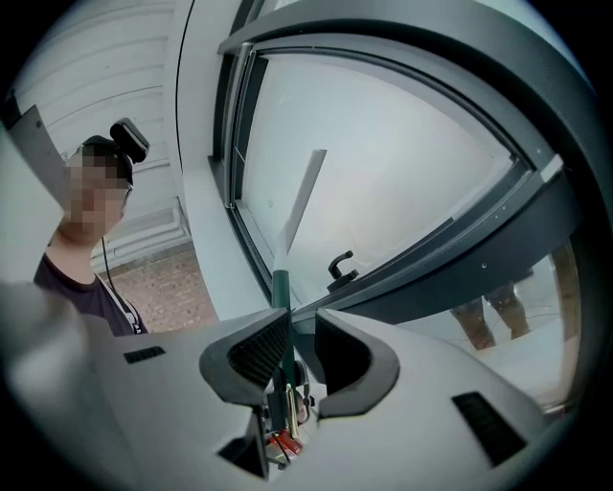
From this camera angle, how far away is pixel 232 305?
60.3 centimetres

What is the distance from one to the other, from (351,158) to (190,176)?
4.054 ft

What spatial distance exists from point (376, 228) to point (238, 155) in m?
0.72

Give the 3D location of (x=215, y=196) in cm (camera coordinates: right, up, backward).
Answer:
(-63.9, 32.3, -89.9)

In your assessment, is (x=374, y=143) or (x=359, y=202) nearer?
(x=374, y=143)

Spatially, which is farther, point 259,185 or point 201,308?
point 201,308

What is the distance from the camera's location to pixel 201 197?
854 mm

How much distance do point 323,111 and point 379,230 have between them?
1.021 feet

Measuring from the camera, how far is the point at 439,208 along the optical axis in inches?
7.10

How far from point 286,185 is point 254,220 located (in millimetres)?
403

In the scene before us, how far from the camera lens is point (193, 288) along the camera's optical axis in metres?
1.43

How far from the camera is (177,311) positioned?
4.027 feet

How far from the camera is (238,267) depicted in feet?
2.34

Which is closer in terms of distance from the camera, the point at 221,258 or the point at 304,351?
the point at 304,351

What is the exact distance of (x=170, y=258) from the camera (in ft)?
4.81

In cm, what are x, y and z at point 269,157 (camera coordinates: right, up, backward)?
(-14.0, 32.5, -50.6)

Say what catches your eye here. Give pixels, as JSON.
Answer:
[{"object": "handle", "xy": [280, 289]}]

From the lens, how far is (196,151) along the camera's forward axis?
0.99 meters
